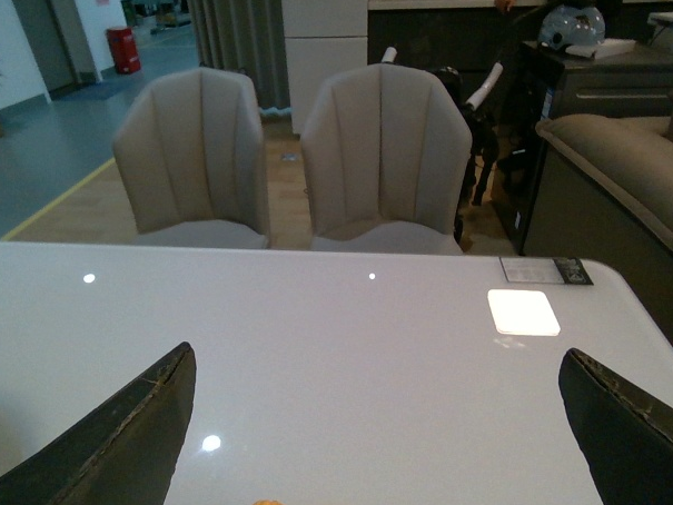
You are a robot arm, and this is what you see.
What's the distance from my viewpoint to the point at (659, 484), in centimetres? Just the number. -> 7.1
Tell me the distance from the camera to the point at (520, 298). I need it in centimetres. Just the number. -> 68.2
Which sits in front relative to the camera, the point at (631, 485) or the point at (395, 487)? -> point at (631, 485)
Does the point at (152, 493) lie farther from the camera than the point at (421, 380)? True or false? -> False.
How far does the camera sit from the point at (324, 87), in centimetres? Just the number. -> 107.2
